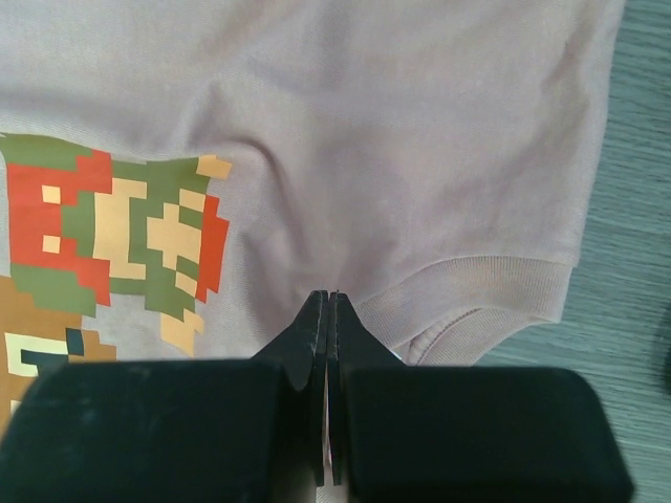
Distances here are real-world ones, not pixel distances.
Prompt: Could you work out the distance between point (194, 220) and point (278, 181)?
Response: Estimated: 1.4 inches.

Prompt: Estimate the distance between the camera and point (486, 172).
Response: Estimated at 6.0 inches.

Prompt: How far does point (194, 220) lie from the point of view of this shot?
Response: About 6.2 inches from the camera.

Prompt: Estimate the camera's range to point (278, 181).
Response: Roughly 5.9 inches from the viewpoint.

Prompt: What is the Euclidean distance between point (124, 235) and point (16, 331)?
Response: Just about 2.7 inches.

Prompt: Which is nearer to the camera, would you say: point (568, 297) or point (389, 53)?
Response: Point (389, 53) is nearer.

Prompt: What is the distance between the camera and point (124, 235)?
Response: It's about 6.5 inches away.

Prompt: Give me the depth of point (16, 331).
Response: It's 6.9 inches away.

